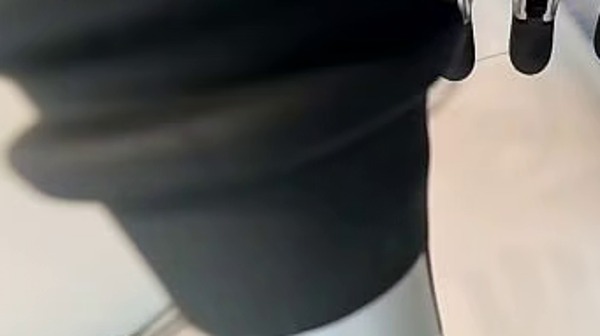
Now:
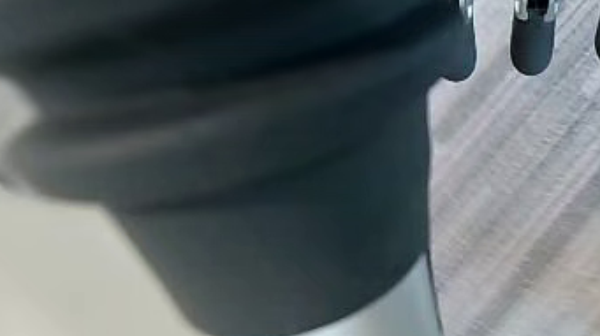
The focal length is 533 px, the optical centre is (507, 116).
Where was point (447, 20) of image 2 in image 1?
on the gripper
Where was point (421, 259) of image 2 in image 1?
on the gripper
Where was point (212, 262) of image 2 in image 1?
on the gripper
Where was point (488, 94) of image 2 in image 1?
out of view
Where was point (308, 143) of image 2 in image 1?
on the gripper
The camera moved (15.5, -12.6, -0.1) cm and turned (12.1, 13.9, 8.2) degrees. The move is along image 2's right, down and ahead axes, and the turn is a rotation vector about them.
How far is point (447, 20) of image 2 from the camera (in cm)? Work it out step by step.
In image 1: it moves with the camera, so can't triangulate
Estimated depth: about 6.2 cm
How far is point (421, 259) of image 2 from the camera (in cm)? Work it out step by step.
In image 1: it moves with the camera, so can't triangulate
Estimated depth: about 7.1 cm
